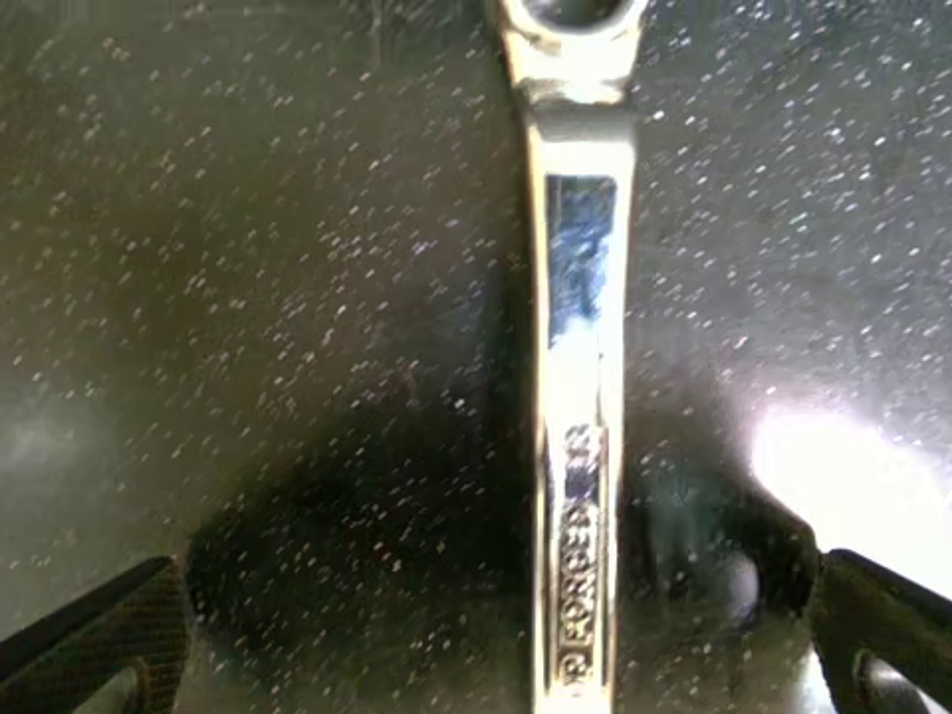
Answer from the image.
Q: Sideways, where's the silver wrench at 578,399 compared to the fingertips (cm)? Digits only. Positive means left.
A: -1.3
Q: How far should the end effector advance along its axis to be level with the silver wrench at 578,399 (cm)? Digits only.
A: 1.3
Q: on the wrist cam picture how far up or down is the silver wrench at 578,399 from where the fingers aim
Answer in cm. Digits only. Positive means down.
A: -2.7
